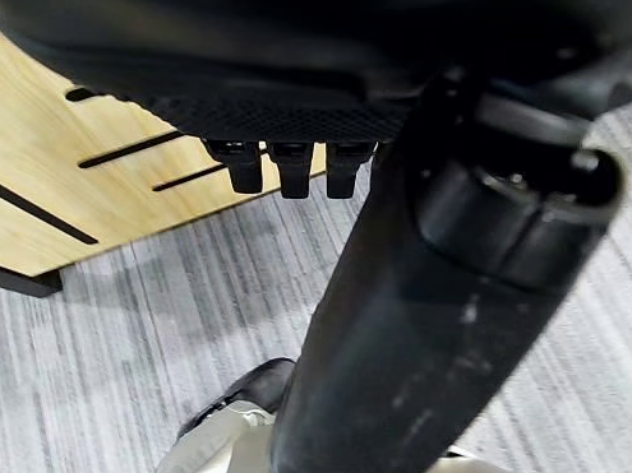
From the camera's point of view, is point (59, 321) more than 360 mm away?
Yes.

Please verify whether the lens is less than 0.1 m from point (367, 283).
Yes.

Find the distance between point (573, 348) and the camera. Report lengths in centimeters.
60.2

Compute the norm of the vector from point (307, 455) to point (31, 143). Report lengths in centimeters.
39.9

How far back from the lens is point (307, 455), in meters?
0.080

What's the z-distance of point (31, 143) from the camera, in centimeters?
35.8

